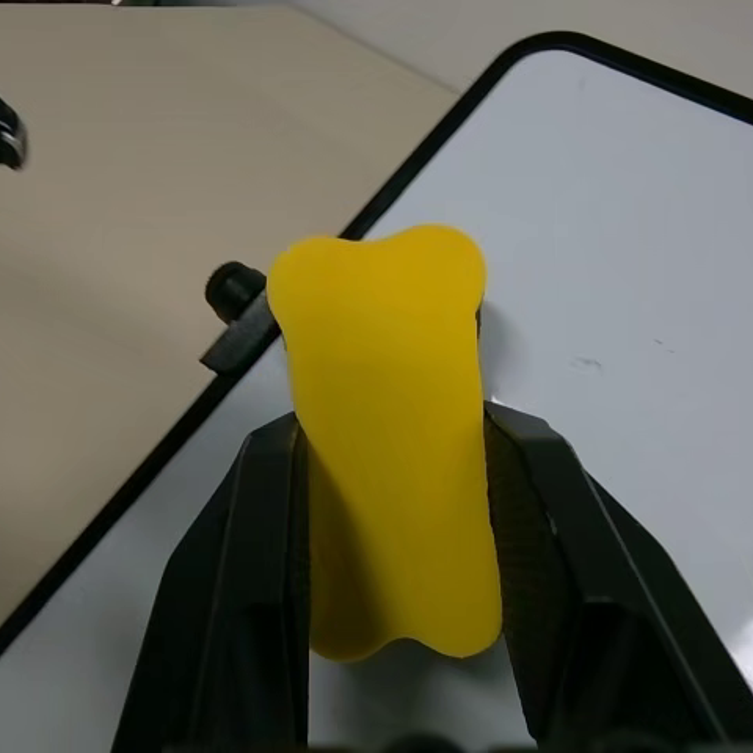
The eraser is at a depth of 9.1 cm.
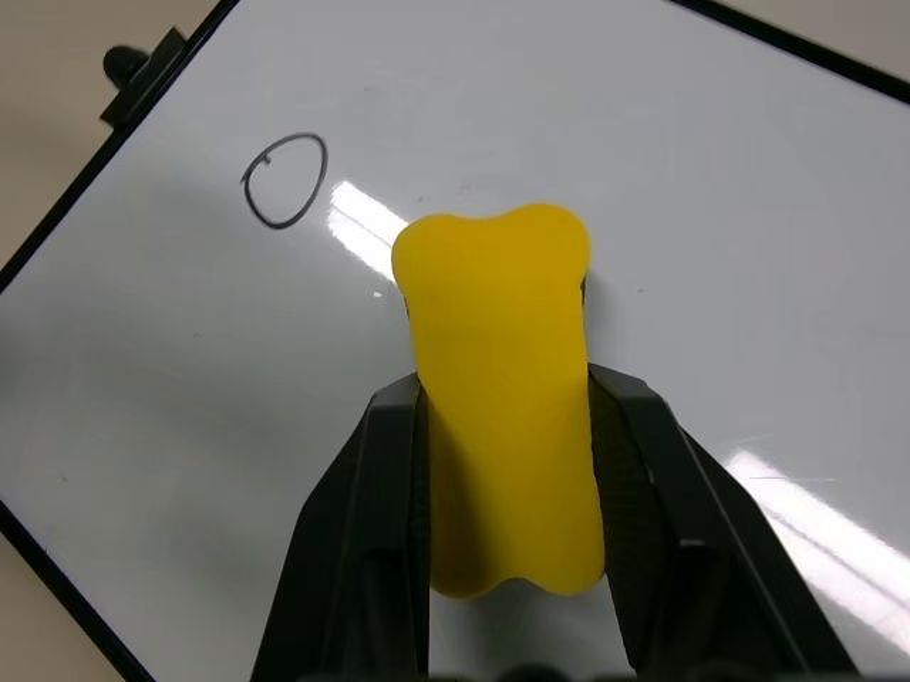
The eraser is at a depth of 8.9 cm.
